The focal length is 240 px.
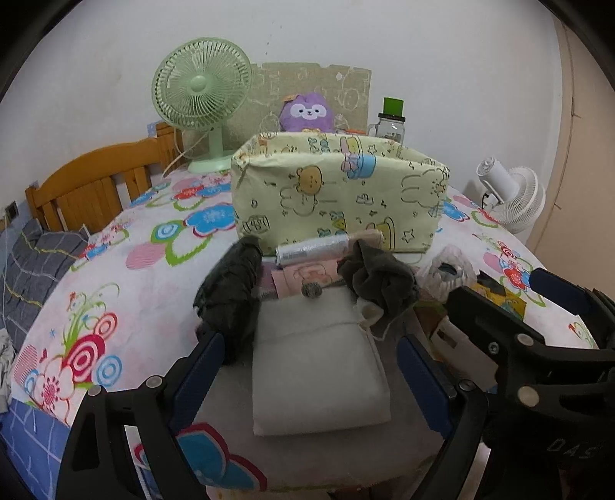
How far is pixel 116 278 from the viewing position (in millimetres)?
193

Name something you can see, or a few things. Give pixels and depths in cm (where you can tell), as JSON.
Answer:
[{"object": "green fan", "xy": [202, 89], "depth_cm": 32.5}, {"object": "silver roll", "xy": [311, 248], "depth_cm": 19.9}, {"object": "yellow cartoon-print box", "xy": [338, 196], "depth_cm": 18.8}, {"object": "dark grey cloth", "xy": [379, 277], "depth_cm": 13.8}, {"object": "wooden chair", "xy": [92, 185]}, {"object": "pink pouch", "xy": [308, 275], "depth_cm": 19.2}]

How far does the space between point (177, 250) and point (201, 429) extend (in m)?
0.194

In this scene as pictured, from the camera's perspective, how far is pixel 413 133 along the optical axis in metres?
0.624

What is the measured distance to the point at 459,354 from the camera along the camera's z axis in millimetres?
104

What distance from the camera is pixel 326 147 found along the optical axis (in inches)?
11.58

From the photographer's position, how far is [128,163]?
53.7 centimetres

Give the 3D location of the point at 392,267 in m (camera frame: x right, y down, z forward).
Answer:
(0.049, -0.001, 0.135)

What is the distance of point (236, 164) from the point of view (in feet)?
0.526

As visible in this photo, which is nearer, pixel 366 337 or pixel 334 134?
pixel 366 337

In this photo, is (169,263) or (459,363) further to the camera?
(169,263)

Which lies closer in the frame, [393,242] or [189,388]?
[189,388]

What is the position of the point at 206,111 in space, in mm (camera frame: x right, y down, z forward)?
(-211, -319, 368)

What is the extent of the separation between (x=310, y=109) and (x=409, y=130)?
344 millimetres

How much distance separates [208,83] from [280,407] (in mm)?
515

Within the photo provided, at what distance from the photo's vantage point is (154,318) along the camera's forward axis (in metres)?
0.159

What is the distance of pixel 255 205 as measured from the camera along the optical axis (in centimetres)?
18.6

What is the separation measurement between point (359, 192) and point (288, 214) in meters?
0.062
